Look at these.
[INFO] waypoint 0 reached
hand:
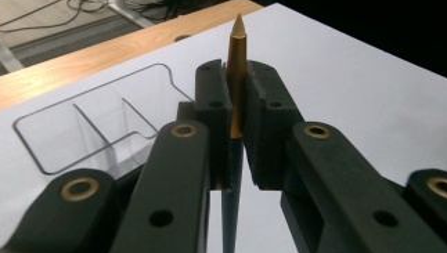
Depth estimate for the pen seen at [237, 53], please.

105 mm

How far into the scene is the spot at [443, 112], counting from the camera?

443 mm

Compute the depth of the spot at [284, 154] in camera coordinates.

88 mm

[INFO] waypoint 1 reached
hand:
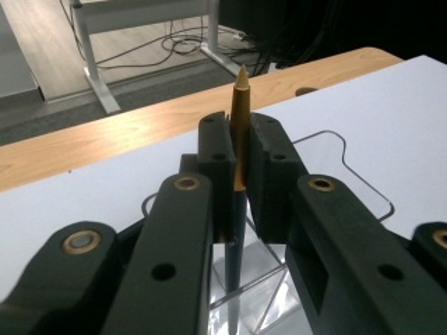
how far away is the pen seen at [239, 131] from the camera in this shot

108 mm

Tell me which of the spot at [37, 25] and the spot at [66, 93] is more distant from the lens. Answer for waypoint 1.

the spot at [37, 25]

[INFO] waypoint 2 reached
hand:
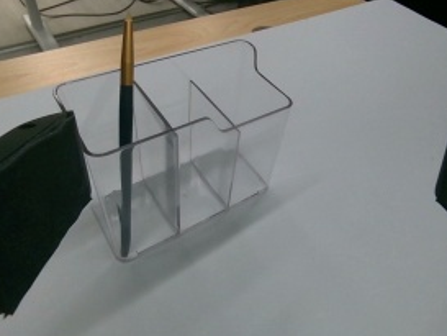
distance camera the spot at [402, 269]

246 mm

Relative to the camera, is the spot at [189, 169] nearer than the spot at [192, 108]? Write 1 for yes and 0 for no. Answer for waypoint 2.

1

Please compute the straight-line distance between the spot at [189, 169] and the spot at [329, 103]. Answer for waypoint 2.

225 mm

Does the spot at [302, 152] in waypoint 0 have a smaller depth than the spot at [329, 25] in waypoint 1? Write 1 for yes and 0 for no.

1

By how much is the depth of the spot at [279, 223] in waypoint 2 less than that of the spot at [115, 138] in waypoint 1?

99 mm

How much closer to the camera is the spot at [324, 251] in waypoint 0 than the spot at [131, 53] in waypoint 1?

1933 mm

